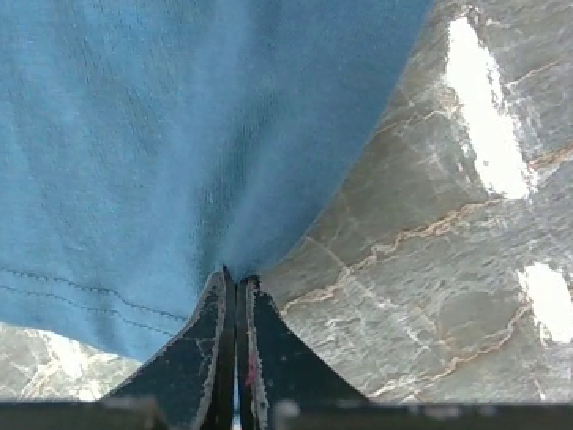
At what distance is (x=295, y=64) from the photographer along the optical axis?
155mm

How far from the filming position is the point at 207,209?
0.17 metres

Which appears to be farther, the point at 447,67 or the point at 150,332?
the point at 150,332

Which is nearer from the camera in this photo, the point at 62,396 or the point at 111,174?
the point at 111,174

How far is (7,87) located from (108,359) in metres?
0.09

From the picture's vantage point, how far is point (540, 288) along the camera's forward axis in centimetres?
16.7

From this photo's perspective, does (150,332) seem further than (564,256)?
Yes

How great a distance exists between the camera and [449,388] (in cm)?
17.9

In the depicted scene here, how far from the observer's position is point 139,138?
0.556 ft

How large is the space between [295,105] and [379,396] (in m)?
0.09

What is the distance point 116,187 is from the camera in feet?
0.57

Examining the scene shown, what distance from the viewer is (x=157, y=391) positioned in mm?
80

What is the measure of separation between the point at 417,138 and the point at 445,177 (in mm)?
13

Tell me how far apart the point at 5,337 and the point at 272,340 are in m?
0.13

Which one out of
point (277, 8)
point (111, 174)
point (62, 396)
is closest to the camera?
point (277, 8)

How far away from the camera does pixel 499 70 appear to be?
152 millimetres

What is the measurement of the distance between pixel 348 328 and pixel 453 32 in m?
0.08

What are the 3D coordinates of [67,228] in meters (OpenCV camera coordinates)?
(-0.066, 0.004, 0.181)

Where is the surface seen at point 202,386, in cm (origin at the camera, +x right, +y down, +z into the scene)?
(-1.1, 2.3, 8.2)

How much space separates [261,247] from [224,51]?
0.175 ft

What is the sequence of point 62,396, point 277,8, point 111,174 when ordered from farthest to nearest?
1. point 62,396
2. point 111,174
3. point 277,8

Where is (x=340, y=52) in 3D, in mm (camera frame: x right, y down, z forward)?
(13, -40, 153)

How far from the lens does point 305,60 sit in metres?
0.15
